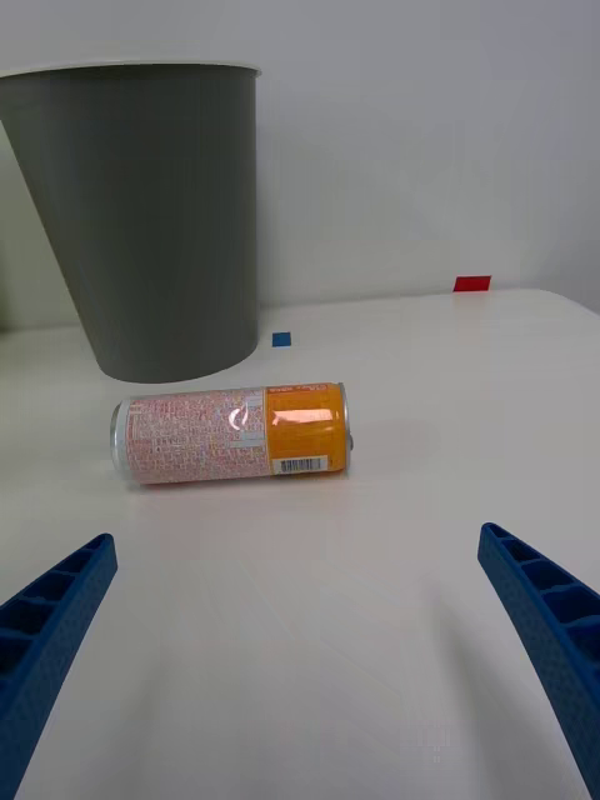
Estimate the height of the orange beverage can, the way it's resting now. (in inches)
2.1
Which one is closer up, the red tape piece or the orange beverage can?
orange beverage can
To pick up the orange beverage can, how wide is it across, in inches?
2.0
